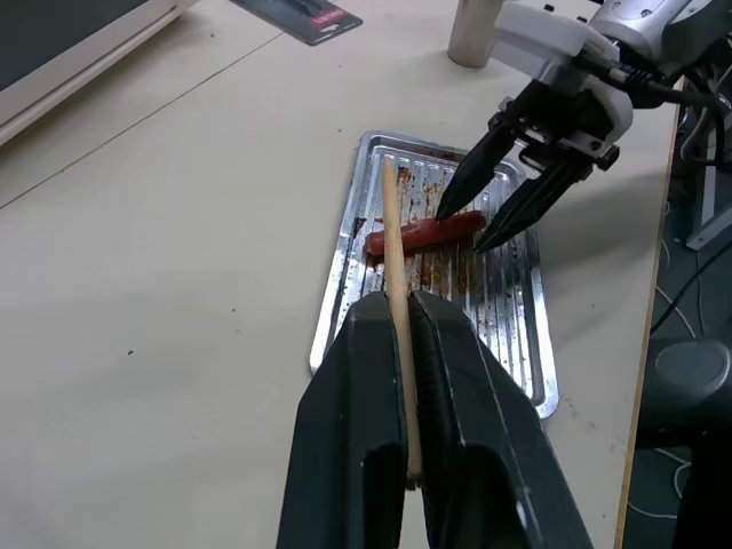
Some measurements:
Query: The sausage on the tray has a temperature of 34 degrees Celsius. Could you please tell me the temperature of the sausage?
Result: 34 degrees Celsius
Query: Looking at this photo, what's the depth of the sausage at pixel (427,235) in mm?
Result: Roughly 306 millimetres.
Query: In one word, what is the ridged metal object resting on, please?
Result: Table
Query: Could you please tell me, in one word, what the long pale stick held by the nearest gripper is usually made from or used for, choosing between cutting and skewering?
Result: Skewering
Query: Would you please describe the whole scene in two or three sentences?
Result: Two robot grippers with dark fingers are working over a pale tabletop. The nearer one holds a thin wooden stick, while the other reaches towards a reddish sausage on a ridged, stained metal tray. Cables and other equipment can be seen beyond the table's right edge.
